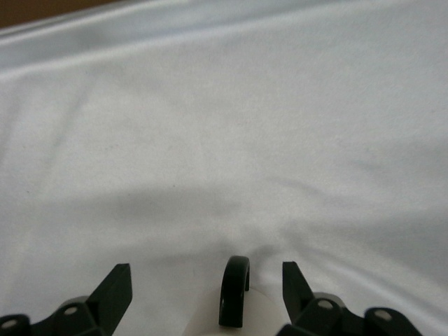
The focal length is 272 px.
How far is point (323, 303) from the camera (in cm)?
10.7
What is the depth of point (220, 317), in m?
0.206
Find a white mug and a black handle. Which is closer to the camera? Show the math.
White mug: pixel (208, 317), depth ≈ 23.6 cm
Black handle: pixel (234, 290), depth ≈ 20.3 cm
Depths: 20.3 < 23.6
Closer: black handle
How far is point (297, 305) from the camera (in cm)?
12.0
